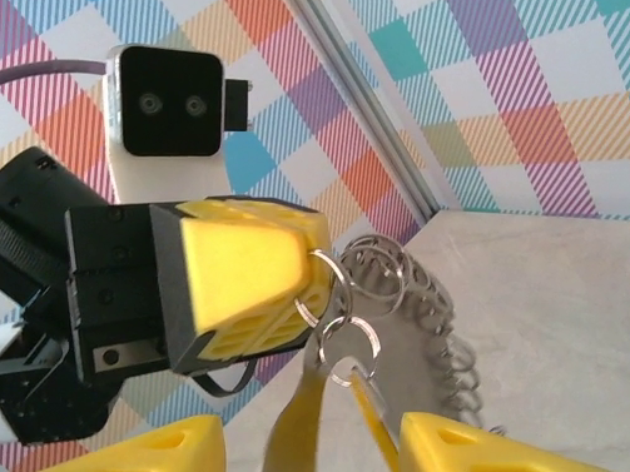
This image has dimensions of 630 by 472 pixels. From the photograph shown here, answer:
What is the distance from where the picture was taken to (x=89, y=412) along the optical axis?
265 millimetres

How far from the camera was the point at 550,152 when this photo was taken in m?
0.68

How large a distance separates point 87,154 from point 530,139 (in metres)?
0.63

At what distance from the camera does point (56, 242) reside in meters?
0.23

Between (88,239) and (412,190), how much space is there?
2.727 feet

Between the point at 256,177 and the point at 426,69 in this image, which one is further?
the point at 256,177

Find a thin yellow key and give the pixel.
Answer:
(372, 410)

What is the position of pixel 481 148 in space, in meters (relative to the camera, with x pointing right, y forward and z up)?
(0.259, 0.777, 0.136)

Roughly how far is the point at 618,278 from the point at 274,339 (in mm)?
538

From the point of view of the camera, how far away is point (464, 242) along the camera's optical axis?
2.629 feet

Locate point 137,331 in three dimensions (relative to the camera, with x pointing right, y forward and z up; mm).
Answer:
(-68, 186, -37)

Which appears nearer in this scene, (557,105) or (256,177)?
(557,105)

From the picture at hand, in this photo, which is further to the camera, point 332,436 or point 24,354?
point 332,436

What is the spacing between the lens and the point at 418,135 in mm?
873

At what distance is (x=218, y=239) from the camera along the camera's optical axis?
0.14 metres

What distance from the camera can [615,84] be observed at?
552mm

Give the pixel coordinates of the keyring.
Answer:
(440,327)

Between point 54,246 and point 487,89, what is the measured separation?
62.1 centimetres

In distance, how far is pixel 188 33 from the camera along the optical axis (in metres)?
0.76
